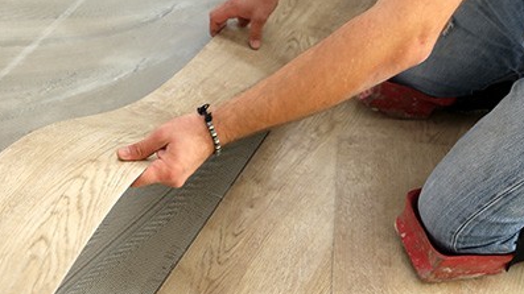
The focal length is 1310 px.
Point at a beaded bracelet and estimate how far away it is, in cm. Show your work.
Position in the image: (210, 127)
Edge pixels: (202, 106), (219, 154)
Apparent size = √((219 − 202)² + (154 − 106)²) = 51 px
Actual size ≈ 6.5 cm
Depth = focal length × actual size ÷ apparent size = 1310 × 6.5 ÷ 51 = 167.0 cm
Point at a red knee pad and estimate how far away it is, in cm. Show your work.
Position in the image: (434, 257)
Edge pixels: (395, 224), (496, 273)
Apparent size = √((496 − 395)² + (273 − 224)²) = 112 px
Actual size ≈ 15.0 cm
Depth = focal length × actual size ÷ apparent size = 1310 × 15.0 ÷ 112 = 175.4 cm
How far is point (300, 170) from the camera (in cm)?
186.4
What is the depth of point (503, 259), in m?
1.738
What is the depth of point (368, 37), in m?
1.524
